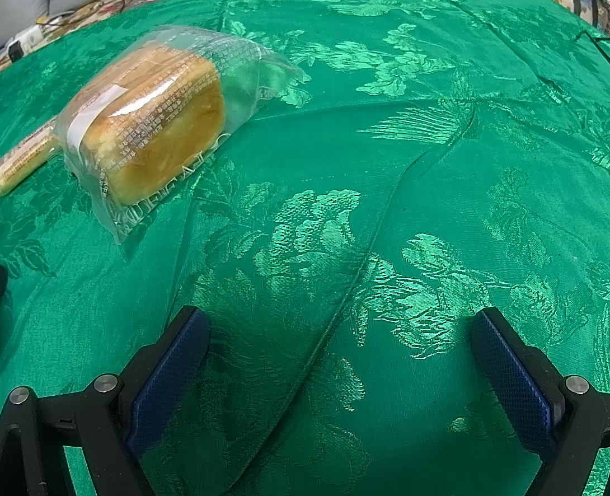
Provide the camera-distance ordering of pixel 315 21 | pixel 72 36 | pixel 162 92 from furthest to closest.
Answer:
pixel 72 36 → pixel 315 21 → pixel 162 92

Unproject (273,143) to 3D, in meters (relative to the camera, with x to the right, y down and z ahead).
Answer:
(-0.016, -0.052, 0.166)

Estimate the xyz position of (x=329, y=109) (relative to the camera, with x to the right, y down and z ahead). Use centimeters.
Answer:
(1.3, -7.5, 17.8)

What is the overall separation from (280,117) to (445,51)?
146 millimetres

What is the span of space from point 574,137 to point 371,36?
0.169 meters

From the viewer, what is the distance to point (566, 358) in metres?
0.097

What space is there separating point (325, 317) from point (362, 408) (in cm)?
3.4

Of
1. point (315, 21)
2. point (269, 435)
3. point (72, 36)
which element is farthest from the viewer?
point (72, 36)

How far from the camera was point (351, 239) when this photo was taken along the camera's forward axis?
134 millimetres

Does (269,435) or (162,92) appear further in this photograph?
(162,92)

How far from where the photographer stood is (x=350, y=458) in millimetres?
93

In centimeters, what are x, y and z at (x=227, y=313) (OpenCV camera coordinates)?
(-2.8, 2.4, 12.2)

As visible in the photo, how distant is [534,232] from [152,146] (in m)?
0.168

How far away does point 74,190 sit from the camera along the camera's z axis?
16.7cm

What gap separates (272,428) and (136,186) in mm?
111

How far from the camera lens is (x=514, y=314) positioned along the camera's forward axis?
0.359 ft

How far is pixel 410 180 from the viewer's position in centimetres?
14.7

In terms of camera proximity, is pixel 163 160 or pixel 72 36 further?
pixel 72 36

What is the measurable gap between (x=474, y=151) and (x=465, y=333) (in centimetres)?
9.5

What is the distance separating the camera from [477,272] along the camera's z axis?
120 mm

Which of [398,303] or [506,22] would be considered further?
[506,22]

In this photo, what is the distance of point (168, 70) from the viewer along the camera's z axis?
0.429ft

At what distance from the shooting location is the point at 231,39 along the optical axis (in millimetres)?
139
